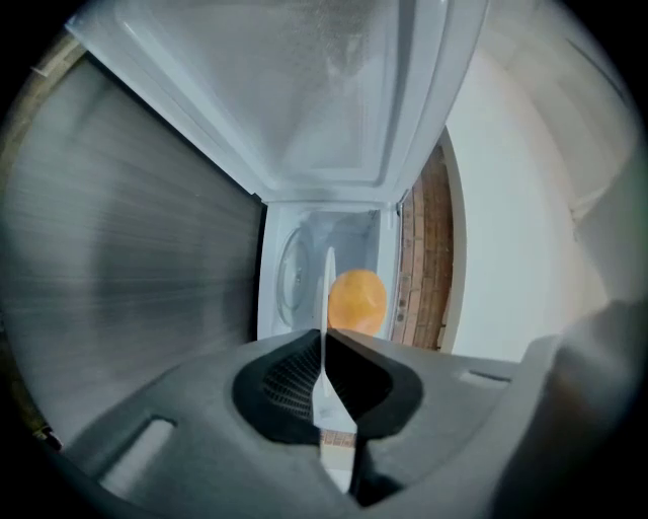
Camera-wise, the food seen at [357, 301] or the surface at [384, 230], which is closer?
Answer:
I'd say the food seen at [357, 301].
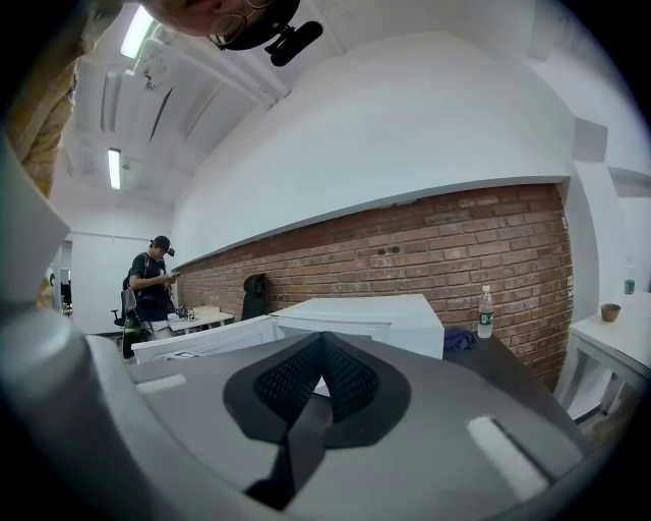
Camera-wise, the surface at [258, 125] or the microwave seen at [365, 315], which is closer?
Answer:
I'd say the microwave seen at [365, 315].
